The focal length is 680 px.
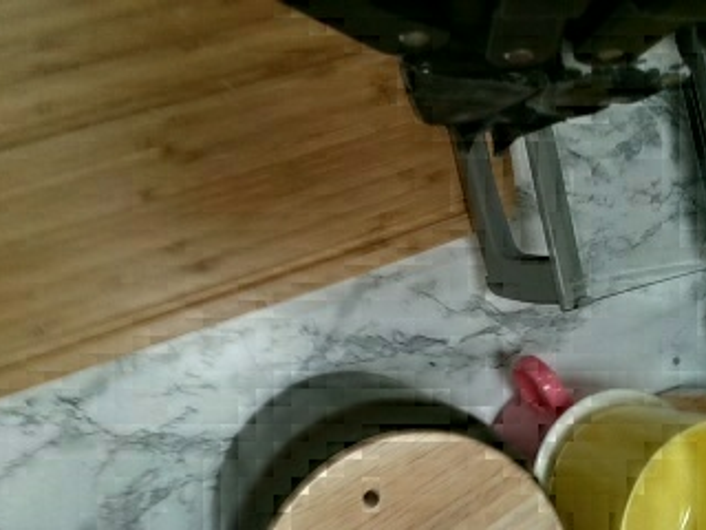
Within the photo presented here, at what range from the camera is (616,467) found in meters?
0.317

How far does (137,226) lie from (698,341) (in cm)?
39.8

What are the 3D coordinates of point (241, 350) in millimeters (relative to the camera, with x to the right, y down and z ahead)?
(-70, 54, 430)

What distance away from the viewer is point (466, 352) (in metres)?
0.461

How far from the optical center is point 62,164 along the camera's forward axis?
396 mm

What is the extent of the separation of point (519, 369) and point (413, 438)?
0.486 feet

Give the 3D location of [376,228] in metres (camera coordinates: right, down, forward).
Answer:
(0.015, -0.023, 0.435)

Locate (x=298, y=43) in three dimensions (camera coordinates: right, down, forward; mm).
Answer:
(-34, -141, 433)

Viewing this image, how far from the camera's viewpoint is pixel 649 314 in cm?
49.0

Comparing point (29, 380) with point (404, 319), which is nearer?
point (29, 380)

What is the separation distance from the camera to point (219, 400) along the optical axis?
42.6cm

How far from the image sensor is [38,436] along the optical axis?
40.3cm

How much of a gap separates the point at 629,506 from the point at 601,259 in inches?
8.88

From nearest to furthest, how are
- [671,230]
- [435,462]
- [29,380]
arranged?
[435,462] < [29,380] < [671,230]

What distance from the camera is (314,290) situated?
424 mm

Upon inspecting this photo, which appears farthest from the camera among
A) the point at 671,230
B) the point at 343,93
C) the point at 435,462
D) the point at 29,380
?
the point at 671,230

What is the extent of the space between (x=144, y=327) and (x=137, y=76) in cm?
15.0

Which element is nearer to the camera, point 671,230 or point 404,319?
point 404,319

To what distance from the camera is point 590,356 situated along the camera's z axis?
0.478m

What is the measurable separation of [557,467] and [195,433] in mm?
214

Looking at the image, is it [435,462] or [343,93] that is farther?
[343,93]

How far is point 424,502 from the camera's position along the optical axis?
288 millimetres

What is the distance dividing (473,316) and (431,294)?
0.109 ft
